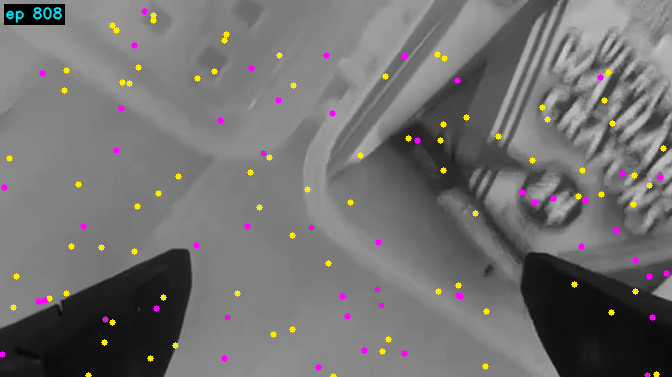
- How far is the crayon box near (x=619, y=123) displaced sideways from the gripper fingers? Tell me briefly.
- It comes to 0.06 m to the right.
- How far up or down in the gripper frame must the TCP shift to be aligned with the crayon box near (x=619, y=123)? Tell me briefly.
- Target offset 0.03 m up.
